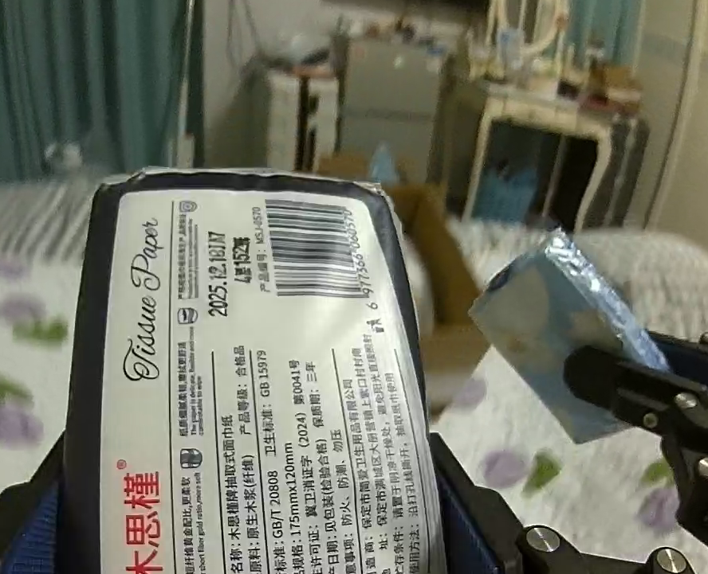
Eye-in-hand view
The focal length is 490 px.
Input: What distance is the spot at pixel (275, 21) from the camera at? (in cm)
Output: Close to 188.0 cm.
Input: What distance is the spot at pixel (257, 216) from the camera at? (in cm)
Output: Close to 11.8 cm.
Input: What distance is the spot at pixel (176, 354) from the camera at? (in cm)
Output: Close to 9.4 cm.
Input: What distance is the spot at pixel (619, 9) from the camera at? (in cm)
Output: Close to 206.7 cm.
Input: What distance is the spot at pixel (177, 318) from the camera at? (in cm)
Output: Close to 9.8 cm.
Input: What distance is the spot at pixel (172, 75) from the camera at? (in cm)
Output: Close to 192.3 cm.
